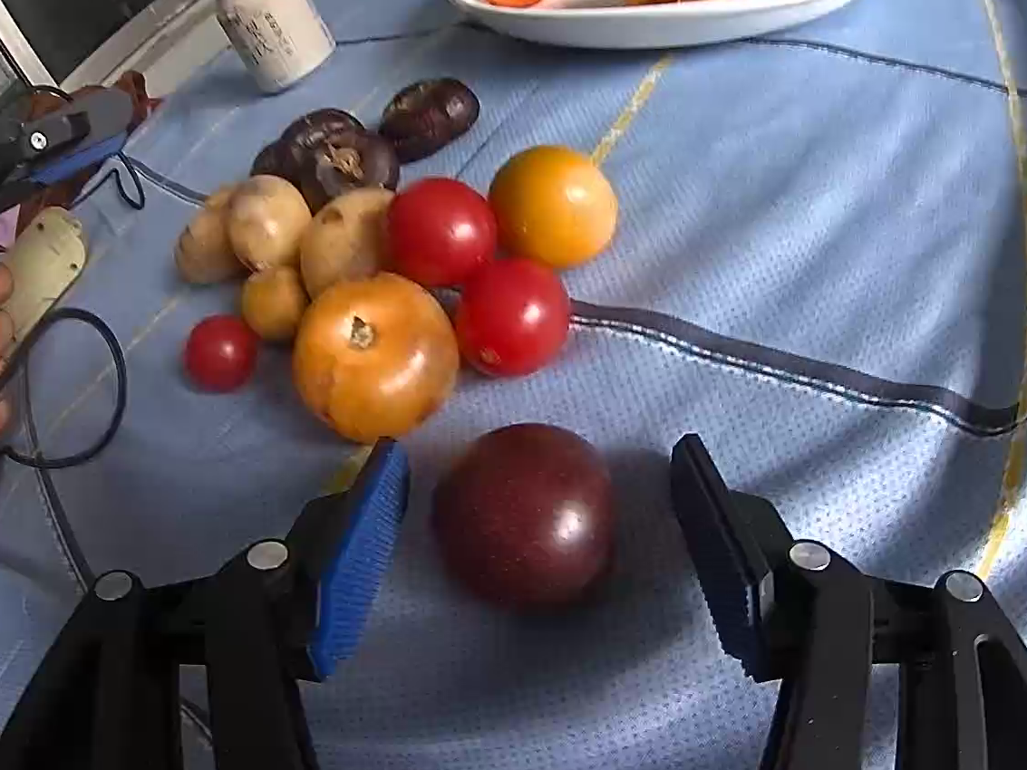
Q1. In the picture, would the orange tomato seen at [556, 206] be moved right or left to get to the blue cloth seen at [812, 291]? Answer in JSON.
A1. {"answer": "right"}

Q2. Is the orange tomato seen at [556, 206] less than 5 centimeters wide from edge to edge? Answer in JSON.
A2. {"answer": true}

